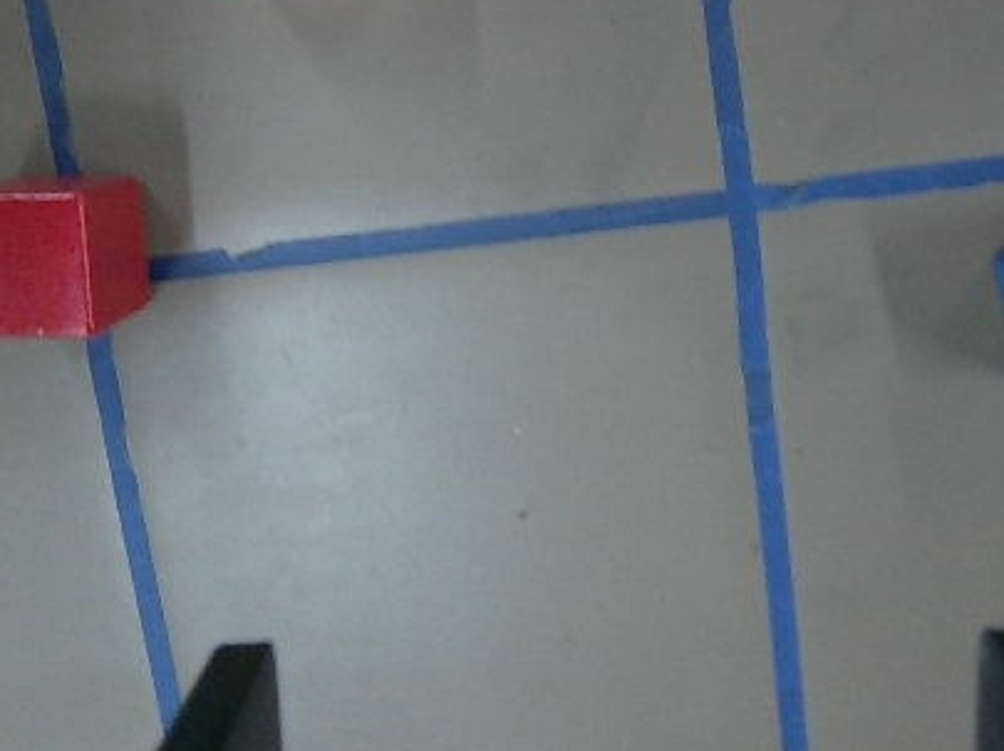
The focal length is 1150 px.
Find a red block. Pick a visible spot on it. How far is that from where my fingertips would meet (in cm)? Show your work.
Where the fingertips would meet: at (621, 663), depth ≈ 16.0 cm
Red block: at (48, 251), depth ≈ 38.3 cm
Forward = object depth - fingertip depth = 38.3 - 16.0 = 22.3 cm
Right of the fingertips ≈ -17.4 cm
Down from the fingertips ≈ -5.7 cm
Distance = √(forward² + right² + down²) = √(22.3² + (-17.4)² + (-5.7)²) = 28.9 cm
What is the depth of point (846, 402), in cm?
42.2
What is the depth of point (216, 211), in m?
0.429
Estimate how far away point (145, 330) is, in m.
0.439
